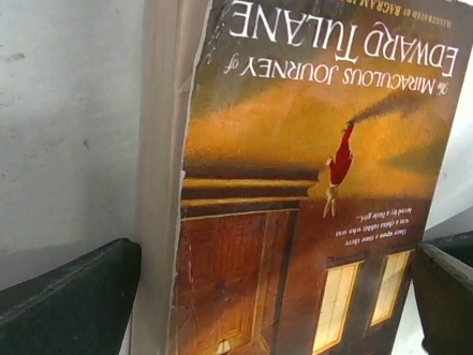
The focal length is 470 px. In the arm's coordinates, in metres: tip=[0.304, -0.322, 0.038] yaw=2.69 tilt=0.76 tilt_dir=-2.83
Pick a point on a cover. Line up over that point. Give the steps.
Cover: at (335, 54)
Spot straight below the gripper: (270, 249)
Error right in the picture ≈ 0.023 m
Error up in the picture ≈ 0.060 m
Picture right, in the arm's axes = (cos(yaw), sin(yaw)) = (cos(2.69), sin(2.69)) = (-0.900, 0.436)
Picture up, in the arm's axes = (-sin(yaw), cos(yaw)) = (-0.436, -0.900)
Move = error right × picture right + error up × picture up = 0.023 × (-0.900, 0.436) + 0.060 × (-0.436, -0.900) = (-0.047, -0.044) m
Target = tip + move = (0.304, -0.322) + (-0.047, -0.044) = (0.257, -0.366) m
Distance to move = √((-0.047)² + (-0.044)²) = 0.064 m
Lined up to begin with (within 0.02 m)? 0.064 ≥ 0.02, so no
